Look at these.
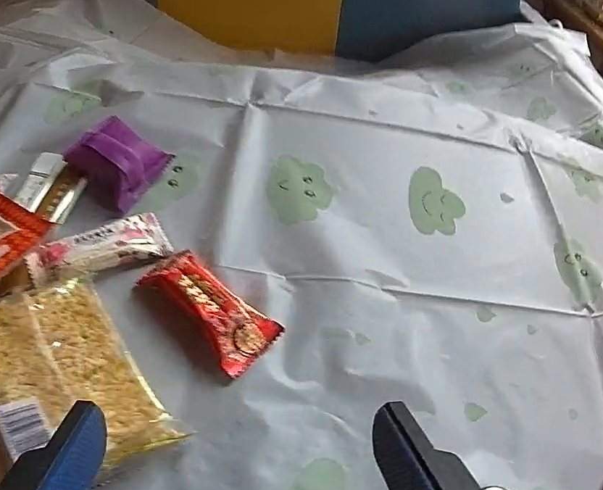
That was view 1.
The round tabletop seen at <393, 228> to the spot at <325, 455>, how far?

A string stretched from the round tabletop seen at <393, 228> to the spot at <325, 455> would measure 156 mm.

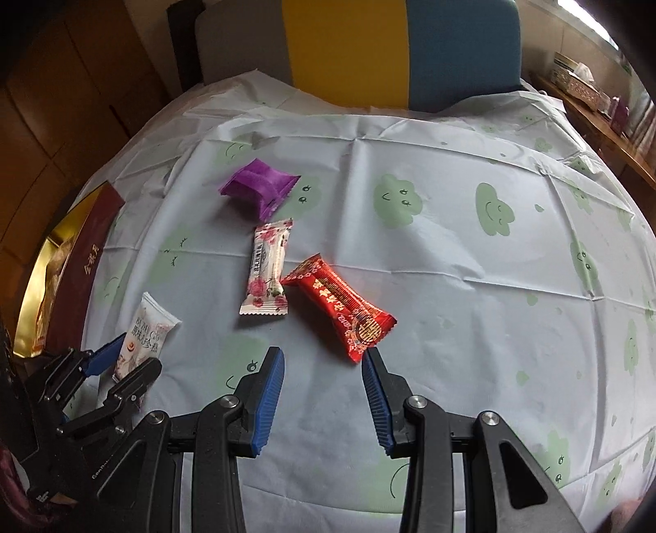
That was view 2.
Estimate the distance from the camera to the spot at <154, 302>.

Relative to the camera, the spot at <154, 302> sits at a depth of 182 mm.

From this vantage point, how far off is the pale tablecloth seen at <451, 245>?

In this image, the depth of the pale tablecloth seen at <451, 245> is roughly 183 mm.

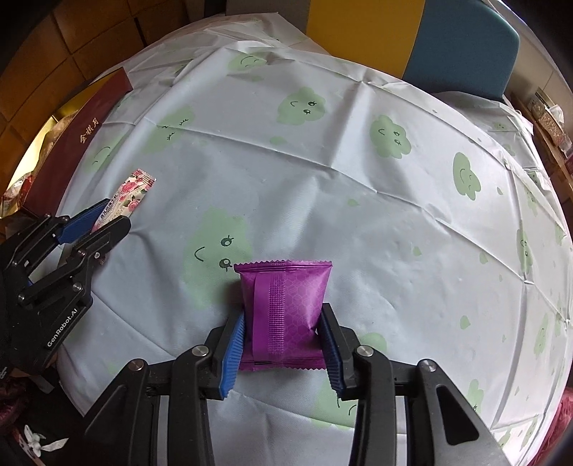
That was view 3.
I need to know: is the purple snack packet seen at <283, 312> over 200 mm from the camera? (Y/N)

N

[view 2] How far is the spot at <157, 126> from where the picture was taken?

The spot at <157, 126> sits 476 mm from the camera.

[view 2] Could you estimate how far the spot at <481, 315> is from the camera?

Along the camera's viewing axis, the spot at <481, 315> is 155 mm out.

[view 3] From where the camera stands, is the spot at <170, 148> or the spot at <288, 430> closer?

Looking at the spot at <170, 148> and the spot at <288, 430>, what sits nearer the lens is the spot at <288, 430>.

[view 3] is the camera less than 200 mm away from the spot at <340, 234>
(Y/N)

Y

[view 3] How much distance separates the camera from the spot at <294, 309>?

In camera coordinates, the spot at <294, 309> has a depth of 104 mm.

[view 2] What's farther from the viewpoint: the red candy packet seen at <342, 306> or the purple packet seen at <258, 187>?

Depth comparison of the red candy packet seen at <342, 306> and the purple packet seen at <258, 187>: the farther is the purple packet.

